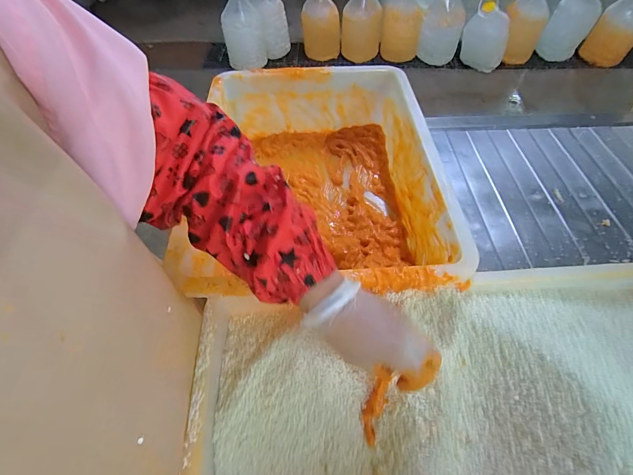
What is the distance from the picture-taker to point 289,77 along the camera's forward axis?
67.4 cm

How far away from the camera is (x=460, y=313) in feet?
1.302

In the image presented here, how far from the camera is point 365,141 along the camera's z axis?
73.4 centimetres

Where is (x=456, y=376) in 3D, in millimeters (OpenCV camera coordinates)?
(157, 156, 376)

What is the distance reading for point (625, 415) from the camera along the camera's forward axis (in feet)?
1.020

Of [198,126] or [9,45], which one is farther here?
[198,126]

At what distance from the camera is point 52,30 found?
194mm

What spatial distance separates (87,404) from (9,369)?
0.046 metres

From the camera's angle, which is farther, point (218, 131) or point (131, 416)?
point (218, 131)

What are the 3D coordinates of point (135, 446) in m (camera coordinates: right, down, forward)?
(-0.109, 0.126, 0.202)

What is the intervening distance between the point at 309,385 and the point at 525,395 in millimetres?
229

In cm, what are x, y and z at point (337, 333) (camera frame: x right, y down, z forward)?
(2.0, 8.9, 31.2)

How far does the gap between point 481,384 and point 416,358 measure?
12.9 cm

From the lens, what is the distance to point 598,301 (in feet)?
1.408

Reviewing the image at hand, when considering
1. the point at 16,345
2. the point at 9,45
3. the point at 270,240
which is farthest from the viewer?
the point at 270,240

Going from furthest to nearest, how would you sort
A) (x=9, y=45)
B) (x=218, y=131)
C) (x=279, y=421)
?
(x=279, y=421)
(x=218, y=131)
(x=9, y=45)

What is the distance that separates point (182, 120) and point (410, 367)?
294mm

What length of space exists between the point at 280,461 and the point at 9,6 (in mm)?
413

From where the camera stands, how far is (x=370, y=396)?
0.382m

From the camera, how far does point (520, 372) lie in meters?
0.358

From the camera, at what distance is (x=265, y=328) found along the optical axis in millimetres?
412

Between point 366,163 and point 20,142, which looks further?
point 366,163

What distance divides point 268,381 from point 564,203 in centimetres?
64.3
